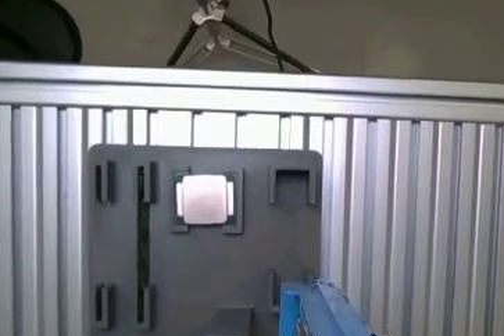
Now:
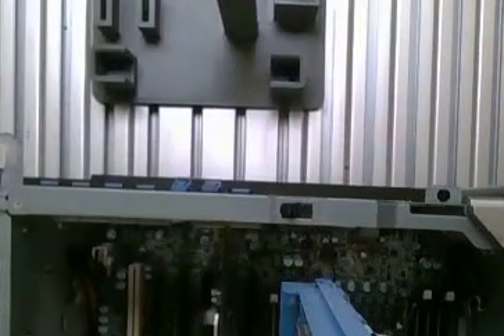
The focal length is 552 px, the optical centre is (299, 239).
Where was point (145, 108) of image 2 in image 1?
out of view
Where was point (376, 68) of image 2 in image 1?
out of view
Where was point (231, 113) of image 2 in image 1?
out of view
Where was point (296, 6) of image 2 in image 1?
hidden
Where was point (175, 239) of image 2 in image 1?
out of view
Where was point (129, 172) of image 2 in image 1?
out of view
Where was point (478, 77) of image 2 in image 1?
out of view
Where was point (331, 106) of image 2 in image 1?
out of view
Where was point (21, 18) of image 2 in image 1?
[18, 310]
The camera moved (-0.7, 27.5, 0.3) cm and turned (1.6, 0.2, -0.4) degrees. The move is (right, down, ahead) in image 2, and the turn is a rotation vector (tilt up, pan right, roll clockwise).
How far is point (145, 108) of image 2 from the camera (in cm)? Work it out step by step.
Match in image 1: out of view, so can't triangulate
Estimated depth: about 50.2 cm
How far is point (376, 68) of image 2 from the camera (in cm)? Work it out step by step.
Match in image 1: out of view, so can't triangulate
Estimated depth: about 51.0 cm
